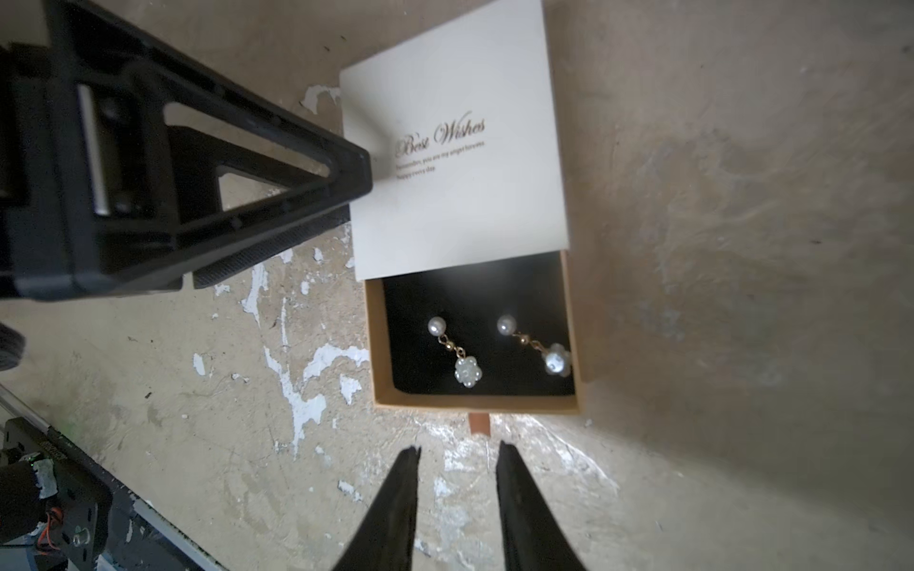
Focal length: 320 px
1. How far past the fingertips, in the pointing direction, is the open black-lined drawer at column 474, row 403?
3.5 centimetres
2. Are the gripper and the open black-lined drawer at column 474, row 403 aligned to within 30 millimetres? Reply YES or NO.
YES
